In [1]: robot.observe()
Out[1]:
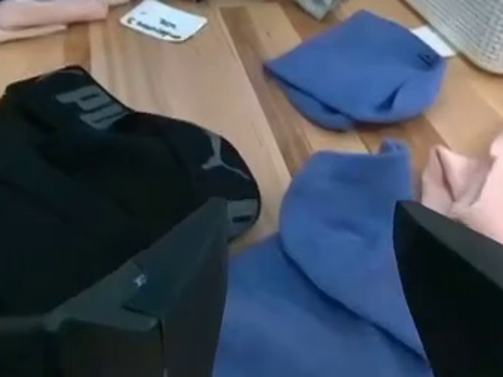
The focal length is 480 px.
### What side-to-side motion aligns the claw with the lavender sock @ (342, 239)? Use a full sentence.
Lining my fingers up with the lavender sock @ (342, 239) takes a sideways move of 0.6 inches to the right.

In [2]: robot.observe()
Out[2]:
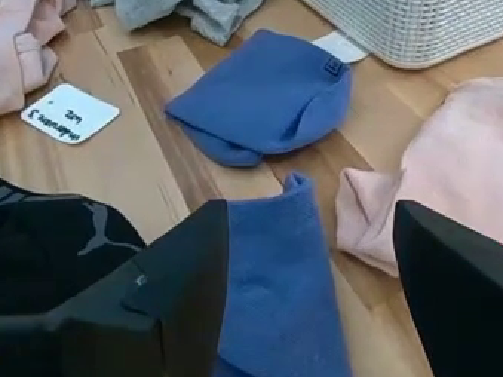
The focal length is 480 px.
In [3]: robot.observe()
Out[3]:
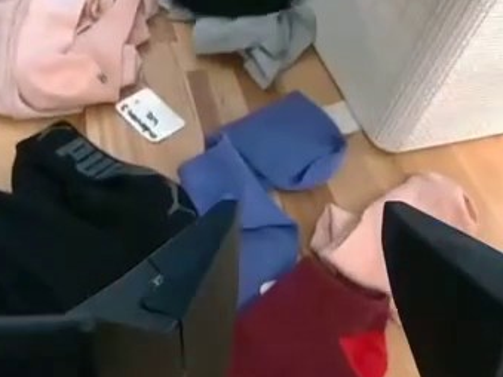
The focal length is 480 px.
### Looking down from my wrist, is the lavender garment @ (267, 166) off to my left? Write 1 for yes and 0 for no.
1

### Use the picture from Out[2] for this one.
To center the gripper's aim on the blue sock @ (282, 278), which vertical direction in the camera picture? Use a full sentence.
The gripper, to aim squarely at the blue sock @ (282, 278), must move in the image down.

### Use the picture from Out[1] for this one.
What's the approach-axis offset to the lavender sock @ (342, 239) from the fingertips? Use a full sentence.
Along where the gripper points, the separation between its tips and the lavender sock @ (342, 239) is 2.9 inches.

